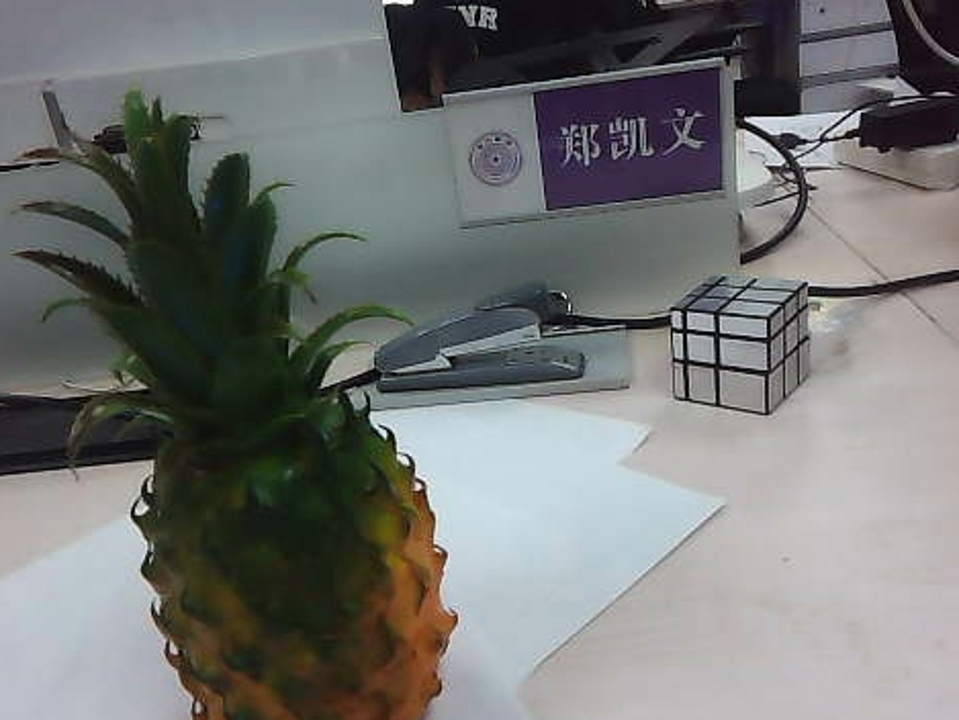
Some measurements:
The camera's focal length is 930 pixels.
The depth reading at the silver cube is 19.6 in.
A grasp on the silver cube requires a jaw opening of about 3.1 in.
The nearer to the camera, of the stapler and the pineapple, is the pineapple.
